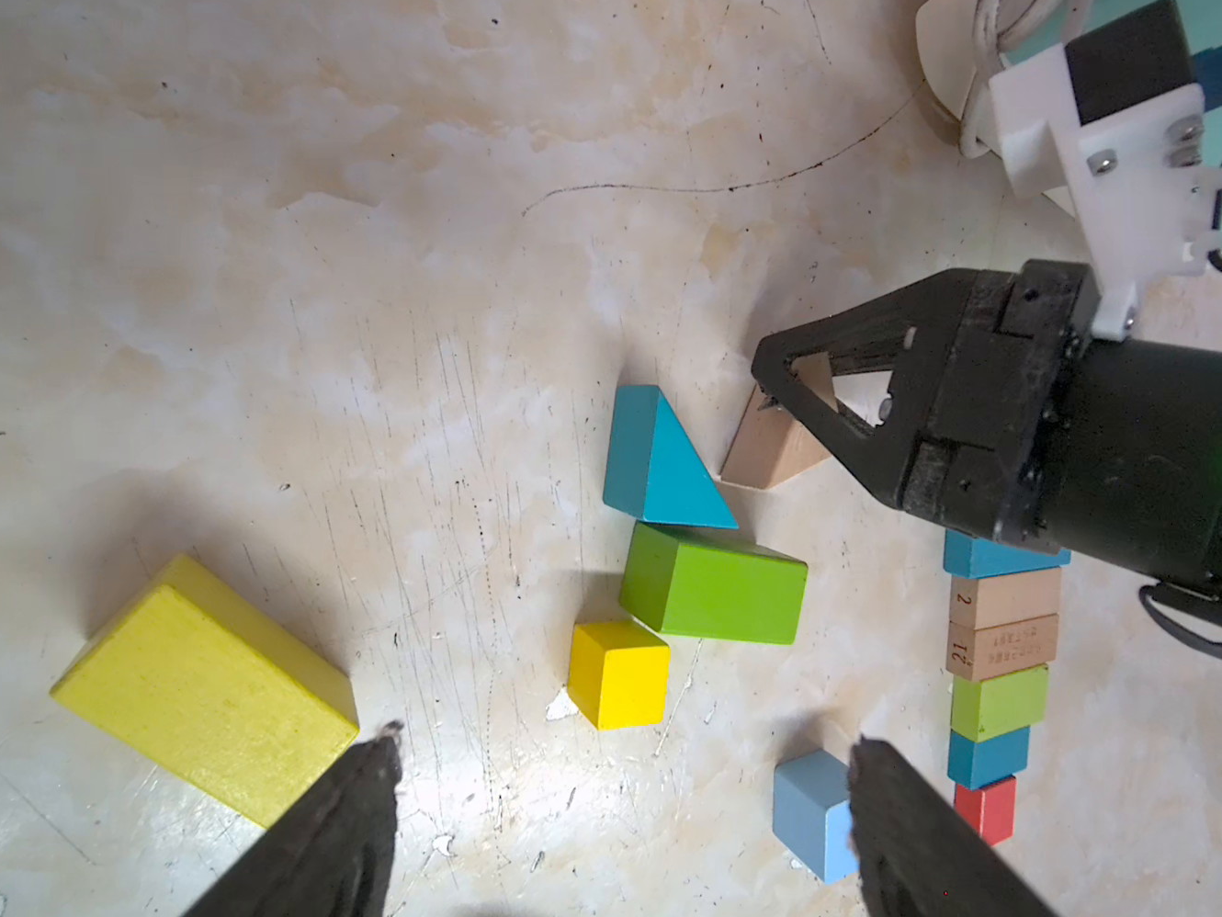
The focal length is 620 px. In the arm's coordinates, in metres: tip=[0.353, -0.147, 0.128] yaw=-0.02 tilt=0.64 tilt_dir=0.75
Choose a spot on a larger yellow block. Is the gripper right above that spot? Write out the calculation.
Larger yellow block: pixel (191, 677)
Where the gripper would land: (443, 589)
Offset right in the image ≈ -0.064 m
Offset up in the image ≈ -0.003 m
Image right, in the arm's axes = (cos(yaw), sin(yaw)) = (cos(-0.02), sin(-0.02)) = (1.000, -0.020)
Image up, in the arm's axes = (-sin(yaw), cos(yaw)) = (0.020, 1.000)
Move = offset right × image right + offset up × image up = -0.064 × (1.000, -0.020) + (-0.003) × (0.020, 1.000) = (-0.064, -0.002) m
Target = tip + move = (0.353, -0.147) + (-0.064, -0.002) = (0.289, -0.149) m
Distance to move = √((-0.064)² + (-0.002)²) = 0.064 m
Lined up (within 0.02 m)? 0.064 ≥ 0.02, so no
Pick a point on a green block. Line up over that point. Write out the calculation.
Green block: pixel (706, 585)
Where the gripper would land: (443, 589)
Offset right in the image ≈ 0.080 m
Offset up in the image ≈ -0.001 m
Image right, in the arm's axes = (cos(yaw), sin(yaw)) = (cos(-0.02), sin(-0.02)) = (1.000, -0.020)
Image up, in the arm's axes = (-sin(yaw), cos(yaw)) = (0.020, 1.000)
Move = offset right × image right + offset up × image up = 0.080 × (1.000, -0.020) + (-0.001) × (0.020, 1.000) = (0.080, -0.003) m
Target = tip + move = (0.353, -0.147) + (0.080, -0.003) = (0.433, -0.150) m
Distance to move = √(0.080² + (-0.003)²) = 0.080 m
Lined up before the move (within 0.02 m)? 0.080 ≥ 0.02, so no
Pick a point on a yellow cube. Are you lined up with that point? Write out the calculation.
Yellow cube: pixel (619, 666)
Where the gripper would land: (443, 589)
Offset right in the image ≈ 0.050 m
Offset up in the image ≈ -0.024 m
Image right, in the arm's axes = (cos(yaw), sin(yaw)) = (cos(-0.02), sin(-0.02)) = (1.000, -0.020)
Image up, in the arm's axes = (-sin(yaw), cos(yaw)) = (0.020, 1.000)
Move = offset right × image right + offset up × image up = 0.050 × (1.000, -0.020) + (-0.024) × (0.020, 1.000) = (0.050, -0.025) m
Target = tip + move = (0.353, -0.147) + (0.050, -0.025) = (0.403, -0.172) m
Distance to move = √(0.050² + (-0.025)²) = 0.056 m
Lined up (within 0.02 m)? 0.056 ≥ 0.02, so no
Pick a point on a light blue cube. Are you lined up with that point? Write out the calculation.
Light blue cube: pixel (809, 823)
Where the gripper would land: (443, 589)
Offset right in the image ≈ 0.140 m
Offset up in the image ≈ -0.102 m
Image right, in the arm's axes = (cos(yaw), sin(yaw)) = (cos(-0.02), sin(-0.02)) = (1.000, -0.020)
Image up, in the arm's axes = (-sin(yaw), cos(yaw)) = (0.020, 1.000)
Move = offset right × image right + offset up × image up = 0.140 × (1.000, -0.020) + (-0.102) × (0.020, 1.000) = (0.138, -0.105) m
Target = tip + move = (0.353, -0.147) + (0.138, -0.105) = (0.491, -0.252) m
Distance to move = √(0.138² + (-0.105)²) = 0.173 m
Lined up (within 0.02 m)? 0.173 ≥ 0.02, so no
